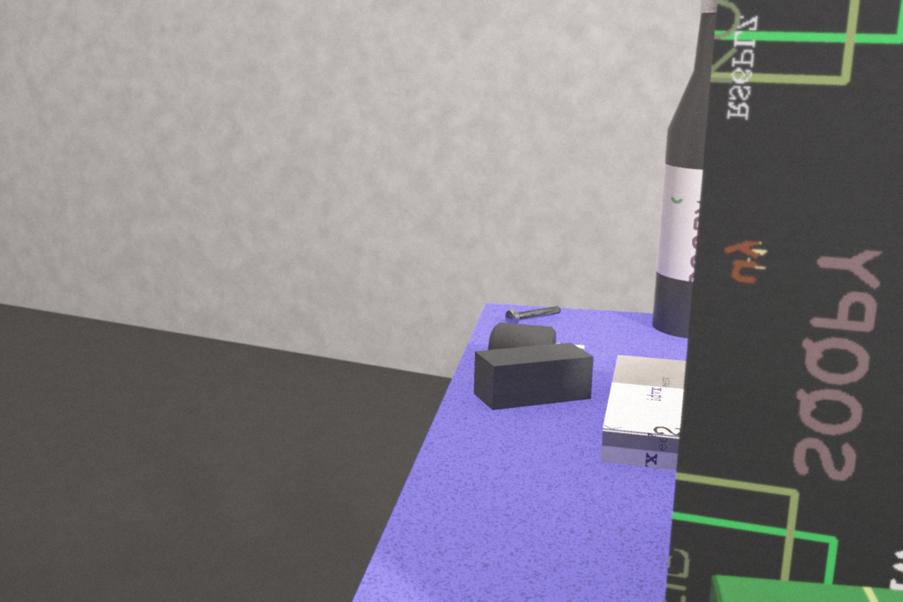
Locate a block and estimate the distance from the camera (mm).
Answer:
[532, 376], 545 mm

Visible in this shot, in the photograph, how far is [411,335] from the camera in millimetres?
3361

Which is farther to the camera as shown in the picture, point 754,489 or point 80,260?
point 80,260

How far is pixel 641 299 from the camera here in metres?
3.015

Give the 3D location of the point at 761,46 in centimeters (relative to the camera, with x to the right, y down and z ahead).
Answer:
(6.9, -5.7, 22.4)

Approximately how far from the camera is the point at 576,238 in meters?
3.053

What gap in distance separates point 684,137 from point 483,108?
2471 millimetres

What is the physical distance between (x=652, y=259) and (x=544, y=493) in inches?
102.26

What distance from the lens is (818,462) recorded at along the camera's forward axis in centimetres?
24.3

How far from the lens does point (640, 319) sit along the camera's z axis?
72.6 cm

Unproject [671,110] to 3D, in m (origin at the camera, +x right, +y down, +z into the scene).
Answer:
(0.628, -0.544, 2.853)

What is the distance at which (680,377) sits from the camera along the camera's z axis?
0.550 m

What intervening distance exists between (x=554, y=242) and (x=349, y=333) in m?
0.822

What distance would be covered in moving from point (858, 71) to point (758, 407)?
81 mm

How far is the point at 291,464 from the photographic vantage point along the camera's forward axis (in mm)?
2638

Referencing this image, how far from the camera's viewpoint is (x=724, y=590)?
0.219 m

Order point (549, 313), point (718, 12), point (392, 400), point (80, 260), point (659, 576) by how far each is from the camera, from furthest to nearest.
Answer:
point (80, 260), point (392, 400), point (549, 313), point (659, 576), point (718, 12)

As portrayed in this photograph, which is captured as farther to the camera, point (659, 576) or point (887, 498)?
point (659, 576)
